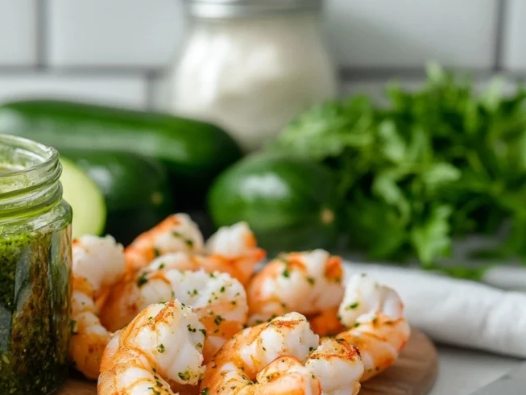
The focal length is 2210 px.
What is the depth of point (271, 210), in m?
0.949
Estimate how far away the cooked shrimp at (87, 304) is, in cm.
81.4
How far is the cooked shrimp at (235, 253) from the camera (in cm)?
85.7
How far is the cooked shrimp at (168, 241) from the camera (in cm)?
86.4
